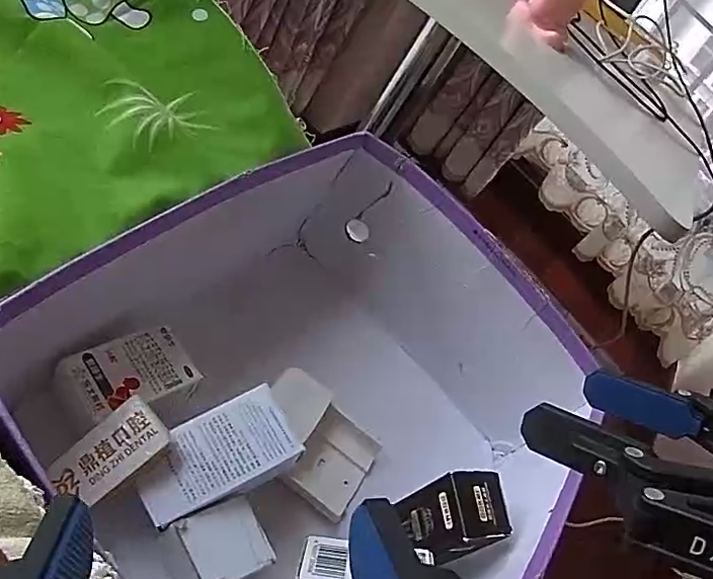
The surface at (560, 220) lies at roughly 65.3 in from the camera.
Depth comparison of the surface at (81, 27) and the surface at (130, 417): the farther is the surface at (81, 27).
The vector from the surface at (518, 270) to the surface at (553, 82) has a length of 6.1 in.
As for the surface at (116, 552) and the surface at (554, 259), the farther away is the surface at (554, 259).
In this image, the depth of the surface at (553, 82) is roughly 17.5 in.
The distance between the camera and the surface at (518, 270) comes out to 16.3 in.
